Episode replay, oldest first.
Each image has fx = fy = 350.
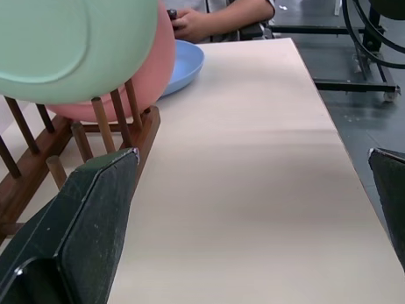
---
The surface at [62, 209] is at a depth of 7.0 centimeters.
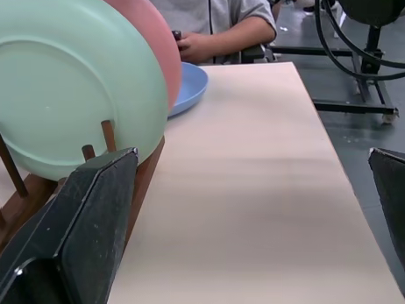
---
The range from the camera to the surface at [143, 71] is 28.0 centimeters.
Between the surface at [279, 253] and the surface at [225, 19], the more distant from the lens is the surface at [225, 19].
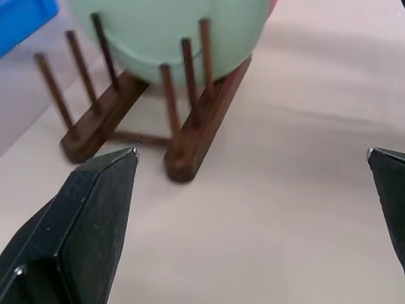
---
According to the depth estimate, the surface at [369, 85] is 34.9 centimeters from the camera.
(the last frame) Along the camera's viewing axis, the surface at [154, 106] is 34.9 centimeters out.
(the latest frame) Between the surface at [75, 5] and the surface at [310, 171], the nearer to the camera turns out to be the surface at [310, 171].
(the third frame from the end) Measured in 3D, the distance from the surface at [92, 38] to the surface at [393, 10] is 26.2 centimeters.
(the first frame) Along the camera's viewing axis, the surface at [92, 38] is 21.4 centimeters out.
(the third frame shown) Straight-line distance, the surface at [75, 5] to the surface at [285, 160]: 23.5 centimeters.
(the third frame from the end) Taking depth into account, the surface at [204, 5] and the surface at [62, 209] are 102.8 centimeters apart.
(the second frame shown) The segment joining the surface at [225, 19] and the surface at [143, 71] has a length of 82.8 centimeters.
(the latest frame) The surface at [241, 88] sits 36.4 centimeters from the camera.
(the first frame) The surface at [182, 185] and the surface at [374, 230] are 16.9 centimeters apart.
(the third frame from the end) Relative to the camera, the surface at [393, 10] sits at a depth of 29.8 centimeters.
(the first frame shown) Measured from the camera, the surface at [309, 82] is 46.4 centimeters away.
